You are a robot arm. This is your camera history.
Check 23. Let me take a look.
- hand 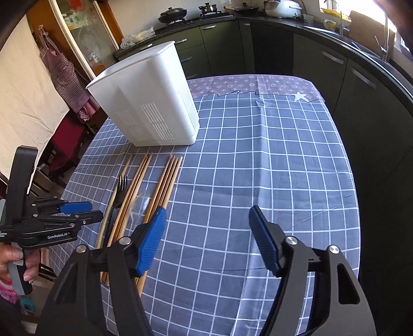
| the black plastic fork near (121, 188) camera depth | 247mm. |
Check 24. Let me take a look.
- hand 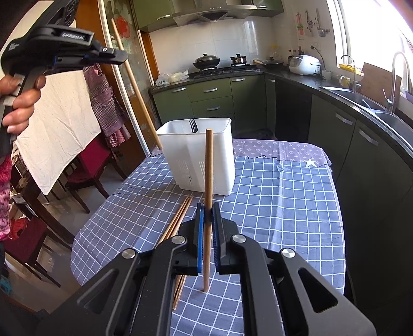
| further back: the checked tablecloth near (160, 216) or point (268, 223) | The checked tablecloth near (160, 216). |
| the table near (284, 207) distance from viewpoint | 294mm. |
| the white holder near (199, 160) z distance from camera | 302mm. |
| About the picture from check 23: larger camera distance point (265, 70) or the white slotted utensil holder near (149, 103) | Point (265, 70). |
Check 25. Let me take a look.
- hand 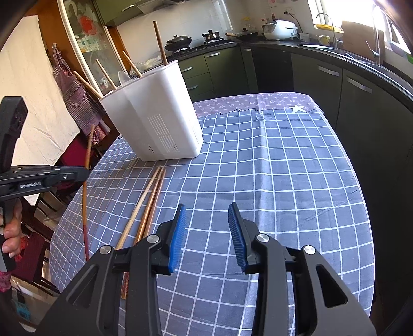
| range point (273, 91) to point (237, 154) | 1206mm. |
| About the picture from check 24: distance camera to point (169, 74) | 1672mm. |
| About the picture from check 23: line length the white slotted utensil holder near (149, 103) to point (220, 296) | 252mm. |
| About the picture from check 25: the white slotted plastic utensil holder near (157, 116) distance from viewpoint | 218mm. |
